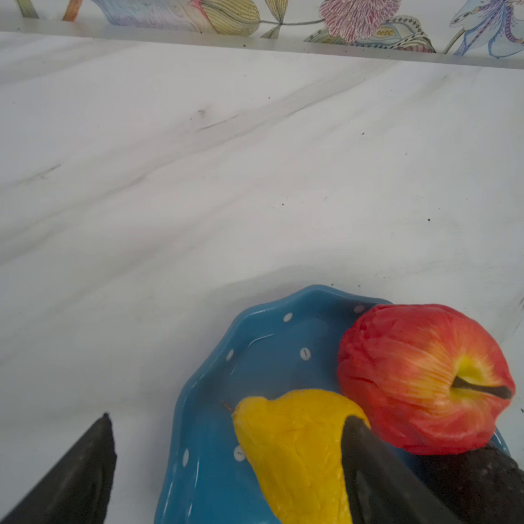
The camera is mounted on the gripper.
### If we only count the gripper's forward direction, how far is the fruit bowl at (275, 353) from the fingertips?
3.1 in

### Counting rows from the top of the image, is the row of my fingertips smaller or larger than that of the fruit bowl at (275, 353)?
larger

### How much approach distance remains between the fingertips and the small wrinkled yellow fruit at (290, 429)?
0.8 in

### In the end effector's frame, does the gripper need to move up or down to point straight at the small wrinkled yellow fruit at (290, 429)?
down

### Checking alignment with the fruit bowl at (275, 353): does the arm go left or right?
right

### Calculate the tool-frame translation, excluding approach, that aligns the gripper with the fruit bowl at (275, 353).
right 1.1 in, down 1.6 in

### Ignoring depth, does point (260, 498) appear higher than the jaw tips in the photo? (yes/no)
no

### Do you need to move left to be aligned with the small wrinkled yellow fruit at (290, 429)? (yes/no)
no

